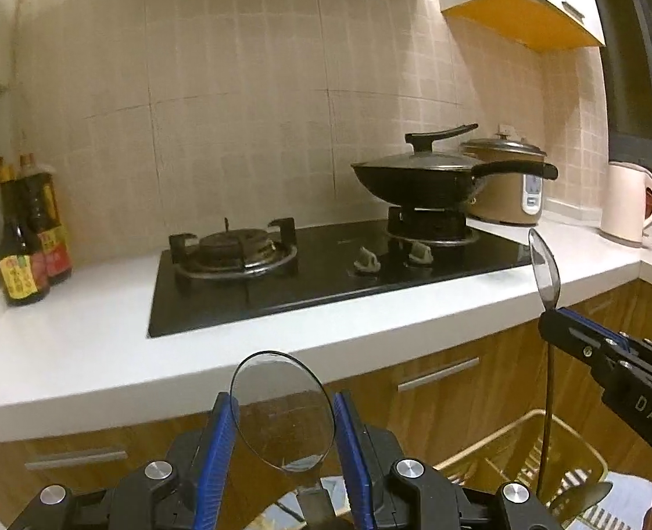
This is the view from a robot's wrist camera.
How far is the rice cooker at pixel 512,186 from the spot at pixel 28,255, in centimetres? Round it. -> About 113 centimetres, straight-line.
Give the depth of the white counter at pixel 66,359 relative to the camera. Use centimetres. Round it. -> Estimated at 32 centimetres.
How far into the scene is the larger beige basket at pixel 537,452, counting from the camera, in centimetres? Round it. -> Roughly 19 centimetres from the viewpoint.
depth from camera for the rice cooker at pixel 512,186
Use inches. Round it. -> That's 34 inches.
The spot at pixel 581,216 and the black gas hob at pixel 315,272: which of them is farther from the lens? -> I'd go with the spot at pixel 581,216.
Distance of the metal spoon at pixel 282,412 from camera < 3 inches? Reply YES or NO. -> NO
